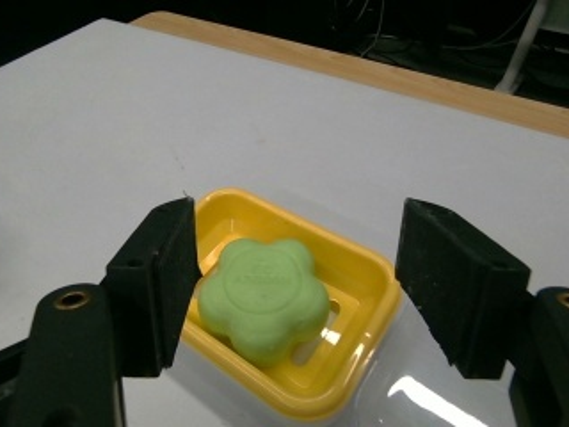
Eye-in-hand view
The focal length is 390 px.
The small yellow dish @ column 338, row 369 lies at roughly 0.175 meters from the camera.
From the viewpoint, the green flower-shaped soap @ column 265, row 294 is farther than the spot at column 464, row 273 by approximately 0.103 meters.
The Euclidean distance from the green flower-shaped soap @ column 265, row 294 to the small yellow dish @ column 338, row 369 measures 0.046 meters.
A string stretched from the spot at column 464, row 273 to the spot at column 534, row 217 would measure 0.226 meters.
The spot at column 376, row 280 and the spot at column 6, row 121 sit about 0.388 meters from each other.
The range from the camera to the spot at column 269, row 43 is 0.487 meters.
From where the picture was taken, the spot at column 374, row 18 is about 1.592 meters away.
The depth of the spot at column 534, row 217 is 0.263 meters.
